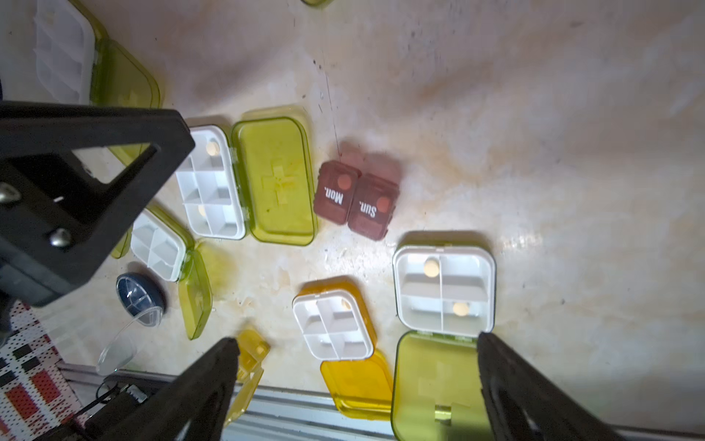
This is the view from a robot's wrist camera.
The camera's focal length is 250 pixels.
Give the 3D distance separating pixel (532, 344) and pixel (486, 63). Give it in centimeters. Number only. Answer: 18.6
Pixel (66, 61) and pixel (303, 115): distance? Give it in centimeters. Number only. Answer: 24.7
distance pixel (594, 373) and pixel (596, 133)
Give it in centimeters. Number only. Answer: 15.7
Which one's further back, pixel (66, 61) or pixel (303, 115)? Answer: pixel (66, 61)
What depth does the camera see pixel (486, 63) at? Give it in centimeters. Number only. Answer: 14.5
